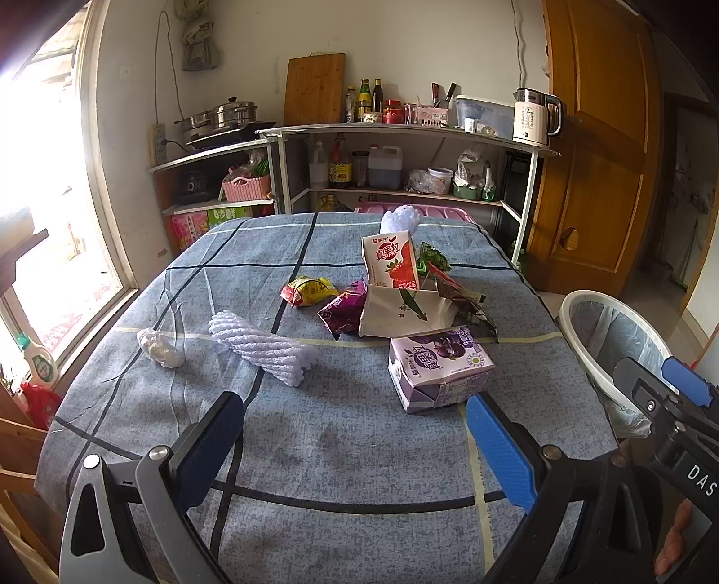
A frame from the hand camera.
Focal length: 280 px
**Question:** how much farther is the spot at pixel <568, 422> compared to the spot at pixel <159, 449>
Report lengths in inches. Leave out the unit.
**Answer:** 4.4

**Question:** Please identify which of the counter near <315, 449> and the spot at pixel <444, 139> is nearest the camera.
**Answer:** counter near <315, 449>

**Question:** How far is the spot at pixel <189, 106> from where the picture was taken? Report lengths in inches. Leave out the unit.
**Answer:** 40.6

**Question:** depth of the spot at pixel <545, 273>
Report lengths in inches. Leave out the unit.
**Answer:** 46.1

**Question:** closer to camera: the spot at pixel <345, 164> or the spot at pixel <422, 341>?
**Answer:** spot at pixel <422, 341>

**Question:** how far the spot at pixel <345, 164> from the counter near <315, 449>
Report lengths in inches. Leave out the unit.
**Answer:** 51.0

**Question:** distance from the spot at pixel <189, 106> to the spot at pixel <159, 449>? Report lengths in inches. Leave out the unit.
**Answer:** 71.4

